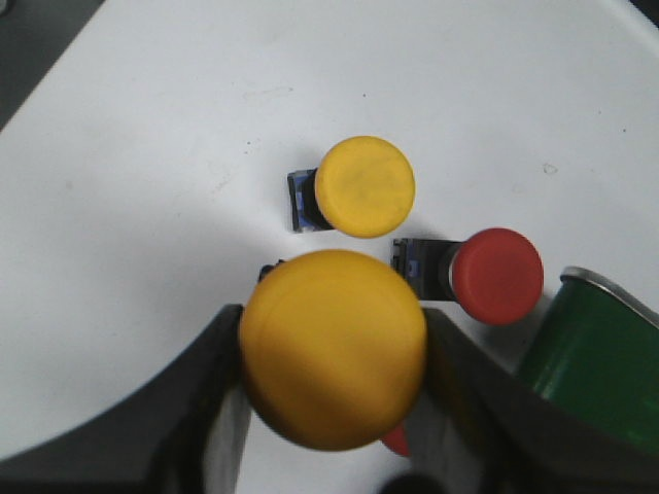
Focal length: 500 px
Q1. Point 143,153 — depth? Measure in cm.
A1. 23.9 centimetres.

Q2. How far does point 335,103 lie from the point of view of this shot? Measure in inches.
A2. 10.4 inches.

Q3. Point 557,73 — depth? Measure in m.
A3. 0.302 metres.

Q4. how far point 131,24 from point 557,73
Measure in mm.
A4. 237 millimetres.

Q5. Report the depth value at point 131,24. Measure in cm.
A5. 24.0 centimetres.

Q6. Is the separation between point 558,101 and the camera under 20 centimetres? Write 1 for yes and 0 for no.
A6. 0

